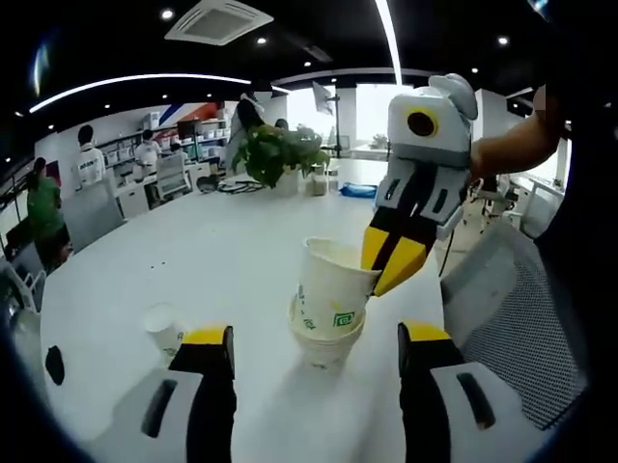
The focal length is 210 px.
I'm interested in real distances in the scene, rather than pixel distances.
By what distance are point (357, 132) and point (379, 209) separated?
5.719 metres

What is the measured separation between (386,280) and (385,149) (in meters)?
4.053

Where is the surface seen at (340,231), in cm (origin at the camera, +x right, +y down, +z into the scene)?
(6.9, -0.3, 54.7)

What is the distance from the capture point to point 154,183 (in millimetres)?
2174

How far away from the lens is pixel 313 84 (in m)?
1.721

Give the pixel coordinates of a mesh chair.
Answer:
(512, 309)

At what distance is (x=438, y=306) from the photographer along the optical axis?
28.7 centimetres

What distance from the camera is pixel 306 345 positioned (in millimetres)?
167

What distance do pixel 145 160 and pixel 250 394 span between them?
13.660 feet

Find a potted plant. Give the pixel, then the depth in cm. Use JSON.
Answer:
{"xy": [278, 154], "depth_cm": 70.1}

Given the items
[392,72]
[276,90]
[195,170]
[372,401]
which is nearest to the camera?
[372,401]

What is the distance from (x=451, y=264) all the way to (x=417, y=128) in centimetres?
196.9

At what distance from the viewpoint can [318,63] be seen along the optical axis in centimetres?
378.4

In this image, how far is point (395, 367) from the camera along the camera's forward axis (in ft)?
0.664

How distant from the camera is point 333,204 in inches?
28.84

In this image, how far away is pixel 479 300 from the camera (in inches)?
9.63

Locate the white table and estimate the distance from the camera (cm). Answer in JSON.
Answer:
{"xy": [222, 251], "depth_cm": 46.5}

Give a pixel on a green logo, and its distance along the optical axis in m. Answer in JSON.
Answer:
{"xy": [344, 319], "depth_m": 0.148}

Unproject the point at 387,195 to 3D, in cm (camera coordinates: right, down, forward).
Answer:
(6.4, -3.2, 17.0)

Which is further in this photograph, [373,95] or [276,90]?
[276,90]

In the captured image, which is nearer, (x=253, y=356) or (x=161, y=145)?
(x=253, y=356)
